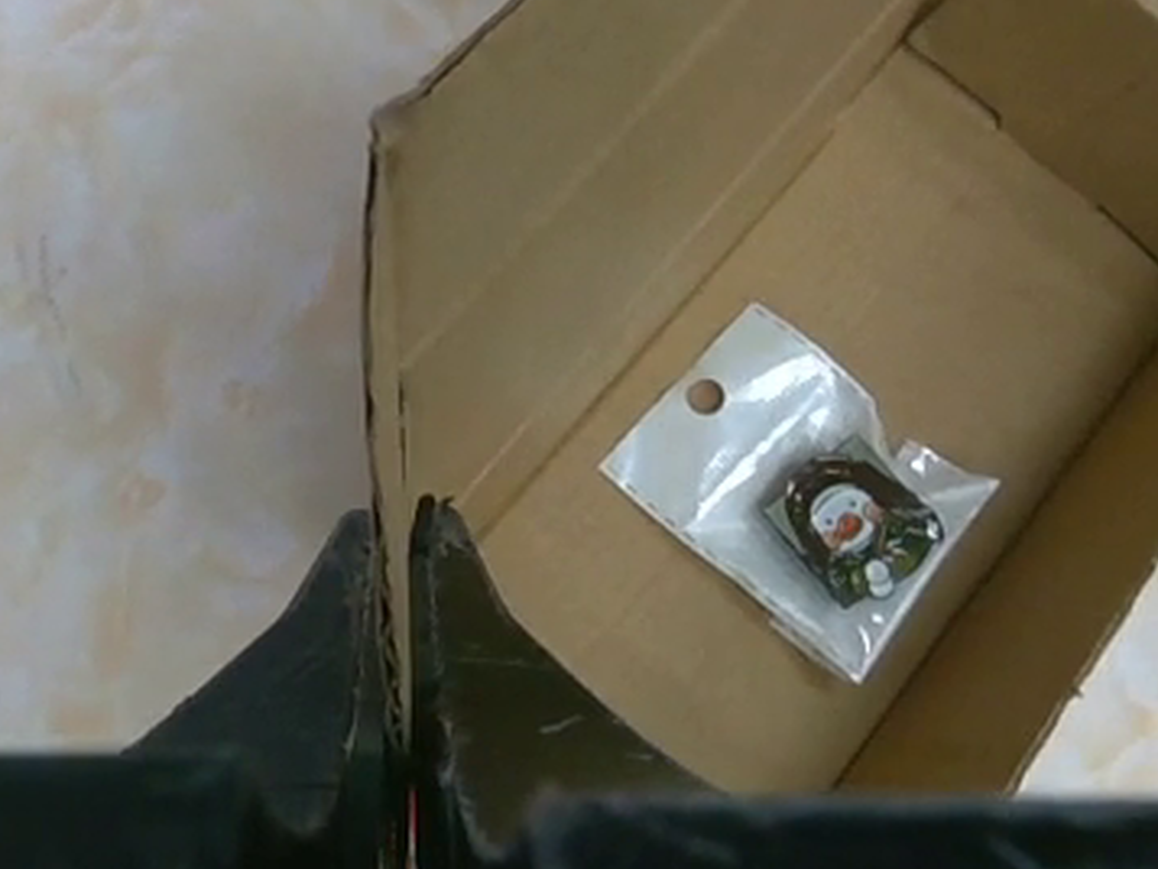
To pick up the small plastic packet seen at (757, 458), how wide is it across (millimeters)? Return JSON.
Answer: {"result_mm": 65}
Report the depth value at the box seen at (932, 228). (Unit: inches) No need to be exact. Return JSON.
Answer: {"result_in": 11}
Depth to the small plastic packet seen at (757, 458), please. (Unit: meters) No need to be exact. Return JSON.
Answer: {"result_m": 0.26}
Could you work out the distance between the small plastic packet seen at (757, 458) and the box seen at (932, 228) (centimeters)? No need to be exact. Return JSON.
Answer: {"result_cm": 7}
